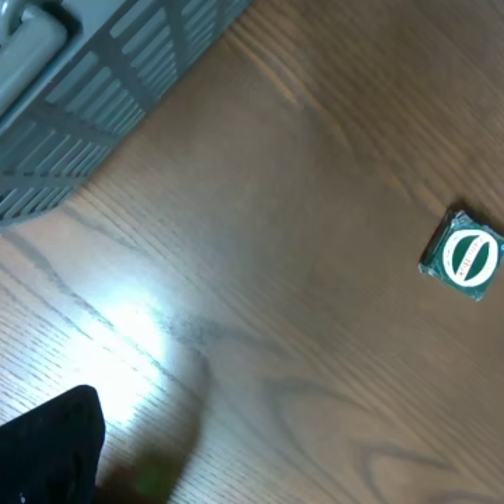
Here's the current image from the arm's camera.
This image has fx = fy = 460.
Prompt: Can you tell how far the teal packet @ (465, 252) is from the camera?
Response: 41.2 centimeters.

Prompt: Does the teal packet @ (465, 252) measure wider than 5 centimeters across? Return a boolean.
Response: true

